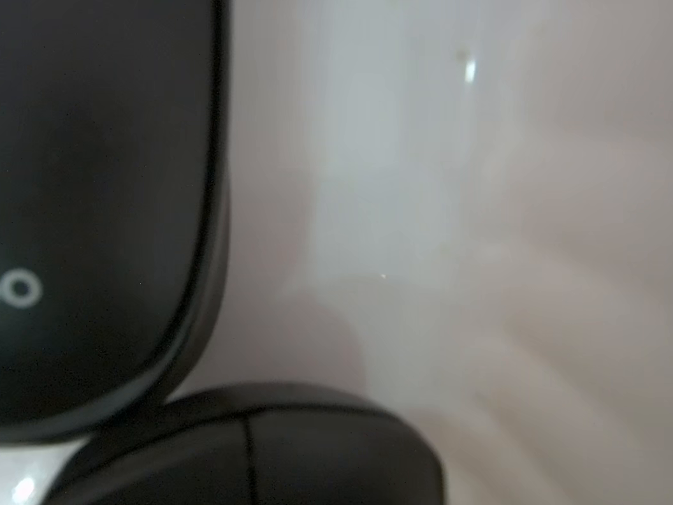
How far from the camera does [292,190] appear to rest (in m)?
0.07

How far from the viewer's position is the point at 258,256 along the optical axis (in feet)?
0.24

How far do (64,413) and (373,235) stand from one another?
2.10 inches

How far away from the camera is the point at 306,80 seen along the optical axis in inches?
2.58

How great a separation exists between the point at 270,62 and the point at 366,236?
0.03 m

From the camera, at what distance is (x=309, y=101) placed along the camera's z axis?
0.219 ft

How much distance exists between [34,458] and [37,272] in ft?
0.21

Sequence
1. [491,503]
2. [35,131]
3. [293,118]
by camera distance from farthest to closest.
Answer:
[491,503] > [293,118] > [35,131]

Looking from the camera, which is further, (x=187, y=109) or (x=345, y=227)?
(x=345, y=227)

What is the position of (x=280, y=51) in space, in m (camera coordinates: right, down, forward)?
(-0.009, -0.027, 0.063)

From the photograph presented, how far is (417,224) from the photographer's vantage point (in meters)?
0.08

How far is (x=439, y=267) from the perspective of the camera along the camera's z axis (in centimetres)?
8.0

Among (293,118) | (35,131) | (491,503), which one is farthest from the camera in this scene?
(491,503)

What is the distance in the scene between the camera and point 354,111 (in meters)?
0.07

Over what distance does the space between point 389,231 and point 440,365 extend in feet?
0.09

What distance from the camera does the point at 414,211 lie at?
76 millimetres

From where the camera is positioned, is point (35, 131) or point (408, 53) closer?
point (35, 131)

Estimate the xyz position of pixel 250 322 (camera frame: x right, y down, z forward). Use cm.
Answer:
(-1.6, 1.2, 7.6)

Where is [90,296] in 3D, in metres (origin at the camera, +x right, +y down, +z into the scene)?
(-0.025, 0.004, 0.038)

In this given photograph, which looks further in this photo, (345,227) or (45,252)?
(345,227)

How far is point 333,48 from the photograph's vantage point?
65mm

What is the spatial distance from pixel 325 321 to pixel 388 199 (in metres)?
0.02

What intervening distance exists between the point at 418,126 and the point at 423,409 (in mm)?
50
